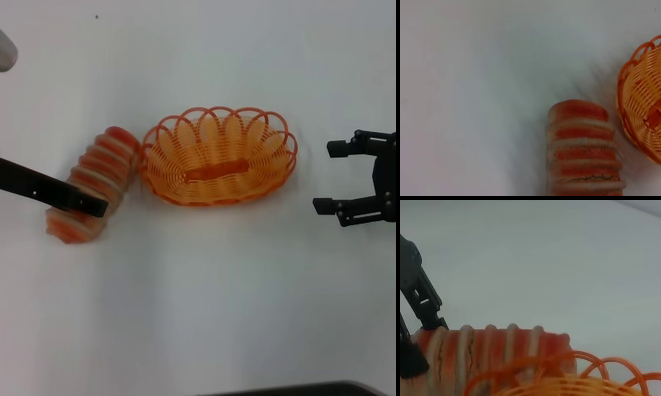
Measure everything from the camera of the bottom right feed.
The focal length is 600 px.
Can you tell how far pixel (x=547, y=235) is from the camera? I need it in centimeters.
Pixel (x=547, y=235) sits about 71.5 centimeters away.
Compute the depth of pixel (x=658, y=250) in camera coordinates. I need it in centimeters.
Maybe 64.7 centimeters.
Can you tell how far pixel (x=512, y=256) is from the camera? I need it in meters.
Pixel (x=512, y=256) sits about 0.658 meters away.
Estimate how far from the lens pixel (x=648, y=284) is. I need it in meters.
Estimated at 0.570 meters.
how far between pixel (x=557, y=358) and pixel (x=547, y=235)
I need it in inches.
That's roughly 13.4 inches.
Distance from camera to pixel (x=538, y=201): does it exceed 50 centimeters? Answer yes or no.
Yes
